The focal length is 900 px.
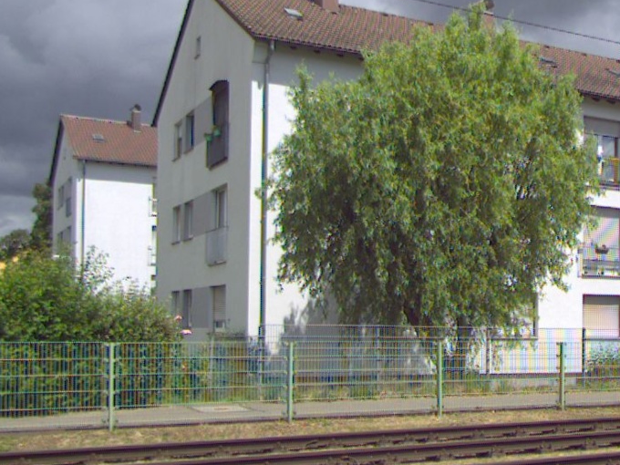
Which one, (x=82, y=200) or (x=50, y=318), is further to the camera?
(x=82, y=200)

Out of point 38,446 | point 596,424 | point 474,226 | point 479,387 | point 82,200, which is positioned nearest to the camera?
point 38,446

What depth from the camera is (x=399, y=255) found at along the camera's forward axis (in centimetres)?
1956

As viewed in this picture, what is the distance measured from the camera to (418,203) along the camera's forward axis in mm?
19034

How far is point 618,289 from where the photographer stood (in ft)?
93.2

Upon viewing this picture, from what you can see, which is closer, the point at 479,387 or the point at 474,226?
the point at 479,387

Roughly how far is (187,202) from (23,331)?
1664 cm

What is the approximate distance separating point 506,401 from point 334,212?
6.95 meters

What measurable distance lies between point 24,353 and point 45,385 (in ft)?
6.48

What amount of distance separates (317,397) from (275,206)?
19.5 ft

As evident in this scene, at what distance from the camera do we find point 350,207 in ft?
66.0

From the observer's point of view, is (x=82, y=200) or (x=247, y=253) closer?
(x=247, y=253)

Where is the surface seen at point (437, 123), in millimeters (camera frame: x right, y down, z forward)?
(2669, -2177, 18691)

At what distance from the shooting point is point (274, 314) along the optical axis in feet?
78.3

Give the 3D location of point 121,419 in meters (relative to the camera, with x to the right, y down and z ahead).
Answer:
(-2.45, 2.37, 11.99)

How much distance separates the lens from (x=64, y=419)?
12148 millimetres

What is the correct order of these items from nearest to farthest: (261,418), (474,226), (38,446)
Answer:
(38,446)
(261,418)
(474,226)

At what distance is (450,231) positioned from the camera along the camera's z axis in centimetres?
1948

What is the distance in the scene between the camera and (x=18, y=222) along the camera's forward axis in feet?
243

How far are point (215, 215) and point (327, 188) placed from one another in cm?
884

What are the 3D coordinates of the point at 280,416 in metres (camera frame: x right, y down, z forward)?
(-0.41, 2.53, 12.85)

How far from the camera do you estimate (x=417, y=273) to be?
2003 centimetres

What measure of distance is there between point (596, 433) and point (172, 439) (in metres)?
5.54
